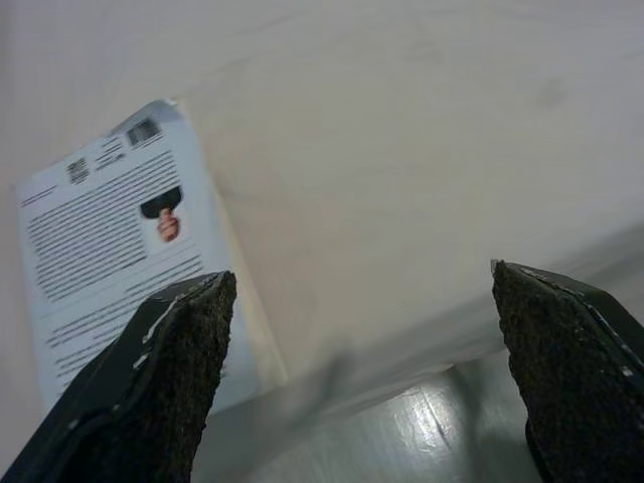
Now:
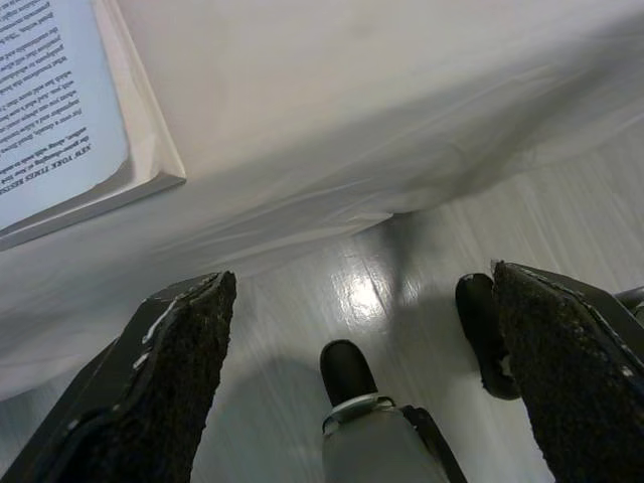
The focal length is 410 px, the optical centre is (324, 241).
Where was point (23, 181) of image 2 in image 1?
hidden
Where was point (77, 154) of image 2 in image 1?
hidden
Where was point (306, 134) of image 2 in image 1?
[380, 335]
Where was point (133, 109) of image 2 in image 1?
[255, 333]
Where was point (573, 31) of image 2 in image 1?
[598, 237]
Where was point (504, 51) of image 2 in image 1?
[540, 258]
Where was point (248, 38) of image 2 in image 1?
[334, 263]
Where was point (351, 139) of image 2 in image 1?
[417, 333]
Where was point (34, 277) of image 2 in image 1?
hidden
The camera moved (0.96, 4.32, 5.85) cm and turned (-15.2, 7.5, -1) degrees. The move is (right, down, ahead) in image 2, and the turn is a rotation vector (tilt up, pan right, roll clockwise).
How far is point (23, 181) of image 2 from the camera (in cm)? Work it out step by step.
In image 1: hidden, so can't triangulate
Estimated depth: about 15.9 cm
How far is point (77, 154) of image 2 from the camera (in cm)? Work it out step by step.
In image 1: hidden, so can't triangulate
Estimated depth: about 15.7 cm
